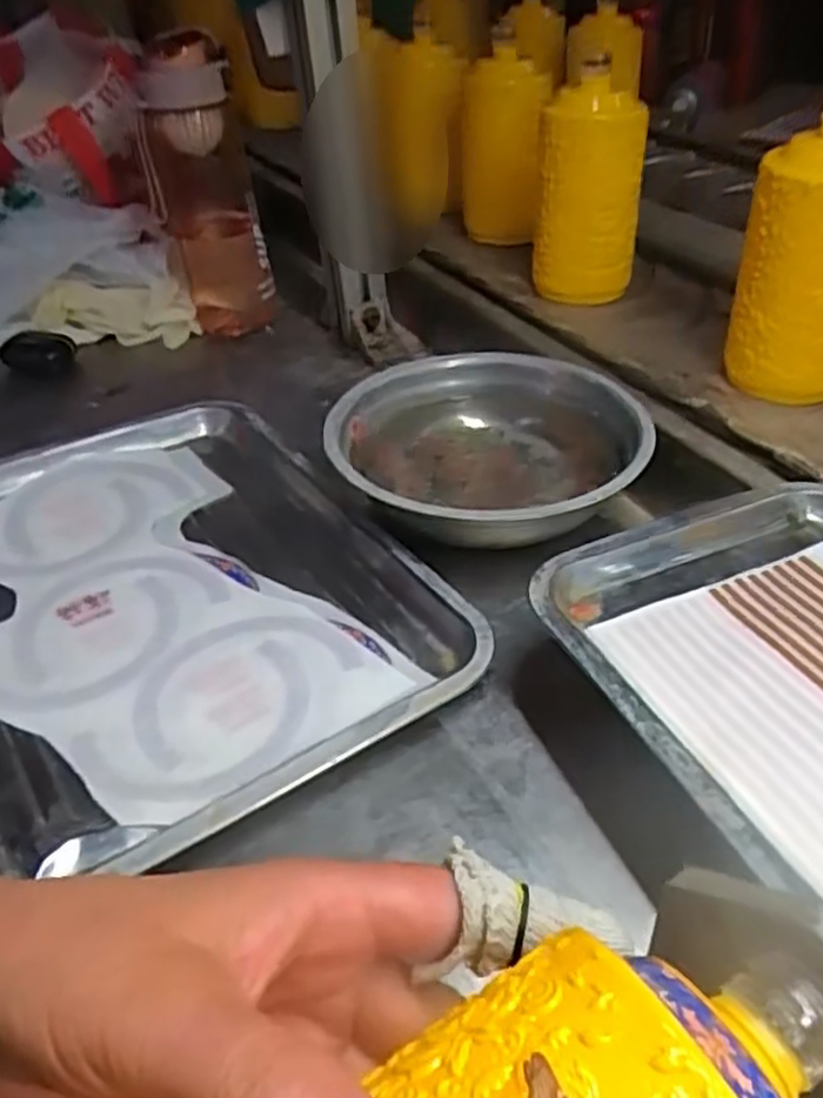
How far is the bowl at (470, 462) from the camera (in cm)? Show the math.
Edges: (322, 441), (657, 441)
True span ≈ 21.8 cm
Span in pixels = 657 - 322 = 335 px
Focal length ≈ 820 px
Depth = focal length · true span / span in pixels = 820 · 21.8 / 335 = 53.4 cm
